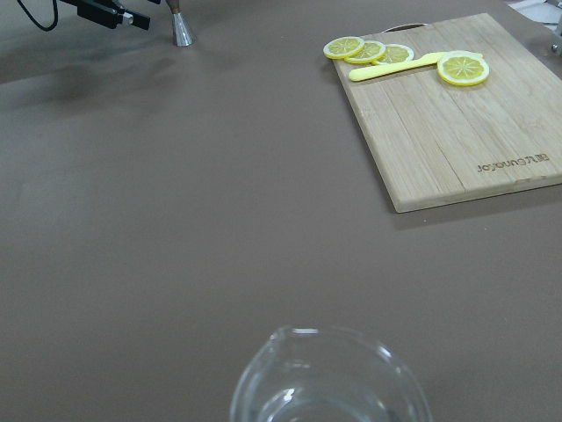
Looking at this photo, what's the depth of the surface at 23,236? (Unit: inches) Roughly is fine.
17
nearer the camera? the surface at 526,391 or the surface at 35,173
surface at 526,391
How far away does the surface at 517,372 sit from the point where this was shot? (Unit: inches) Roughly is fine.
11
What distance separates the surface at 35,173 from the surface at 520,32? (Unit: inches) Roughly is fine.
27
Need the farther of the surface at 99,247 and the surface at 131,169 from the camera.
surface at 131,169
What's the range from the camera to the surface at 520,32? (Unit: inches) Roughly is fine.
23
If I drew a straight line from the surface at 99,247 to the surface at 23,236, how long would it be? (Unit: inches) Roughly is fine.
4
